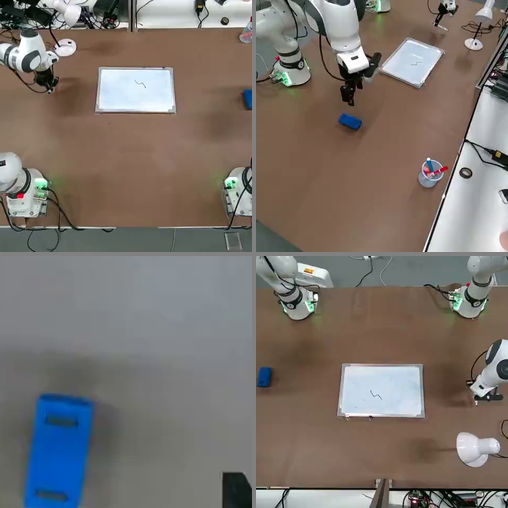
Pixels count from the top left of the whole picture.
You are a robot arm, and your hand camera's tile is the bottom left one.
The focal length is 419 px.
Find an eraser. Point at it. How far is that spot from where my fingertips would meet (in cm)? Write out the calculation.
Where the fingertips would meet: pixel (103, 476), depth ≈ 15.6 cm
Eraser: pixel (58, 451), depth ≈ 39.5 cm
Ahead = object depth - fingertip depth = 39.5 - 15.6 = 23.9 cm
Right of the fingertips ≈ -5.6 cm
Down from the fingertips ≈ 6.1 cm
Straight-line distance = √(ahead² + right² + down²) = √(23.9² + (-5.6)² + 6.1²) = 25.3 cm
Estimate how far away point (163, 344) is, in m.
0.421
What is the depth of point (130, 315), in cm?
42.0
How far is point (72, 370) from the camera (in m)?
0.423
